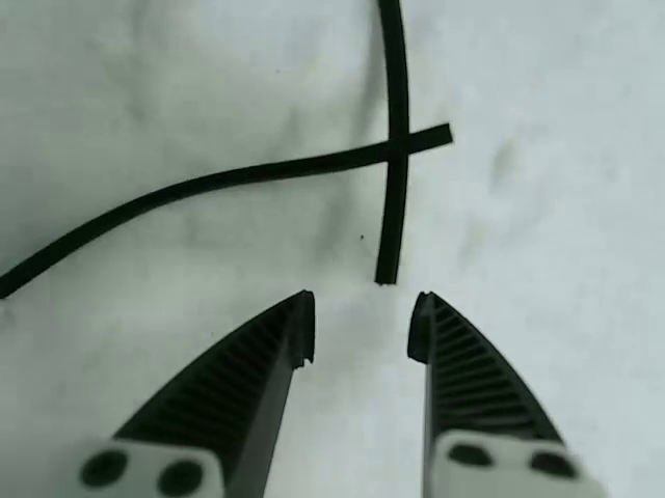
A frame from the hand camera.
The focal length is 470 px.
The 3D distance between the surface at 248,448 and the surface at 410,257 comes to 7.2 centimetres.
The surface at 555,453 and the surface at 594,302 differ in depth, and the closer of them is the surface at 555,453.
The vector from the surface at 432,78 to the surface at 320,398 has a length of 10.2 centimetres.
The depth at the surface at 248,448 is 8.5 centimetres.
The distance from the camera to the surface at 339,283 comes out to 14.0 centimetres.
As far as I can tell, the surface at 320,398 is 15.2 centimetres from the camera.
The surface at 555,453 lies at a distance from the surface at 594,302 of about 7.6 centimetres.
